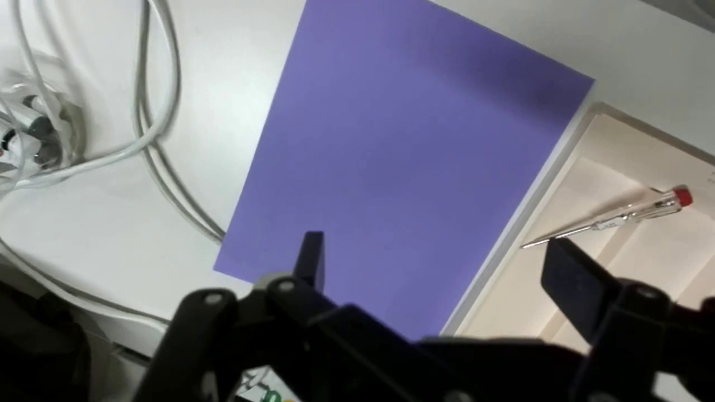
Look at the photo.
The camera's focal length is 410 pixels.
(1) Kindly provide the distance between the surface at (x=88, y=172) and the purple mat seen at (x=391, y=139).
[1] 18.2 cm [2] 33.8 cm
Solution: 2
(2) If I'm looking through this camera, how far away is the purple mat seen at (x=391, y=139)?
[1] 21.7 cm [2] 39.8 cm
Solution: 2
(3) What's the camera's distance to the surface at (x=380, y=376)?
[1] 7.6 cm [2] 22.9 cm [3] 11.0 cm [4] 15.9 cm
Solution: 1
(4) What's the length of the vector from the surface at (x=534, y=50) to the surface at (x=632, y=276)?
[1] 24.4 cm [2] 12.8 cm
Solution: 1
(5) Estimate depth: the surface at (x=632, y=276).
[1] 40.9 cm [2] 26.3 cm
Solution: 1
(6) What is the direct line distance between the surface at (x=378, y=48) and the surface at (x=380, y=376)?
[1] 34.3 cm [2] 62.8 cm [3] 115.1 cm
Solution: 1
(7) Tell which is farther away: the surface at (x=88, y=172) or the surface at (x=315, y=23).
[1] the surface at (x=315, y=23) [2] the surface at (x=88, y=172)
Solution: 2
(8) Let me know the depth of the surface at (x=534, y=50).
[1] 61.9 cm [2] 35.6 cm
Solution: 2
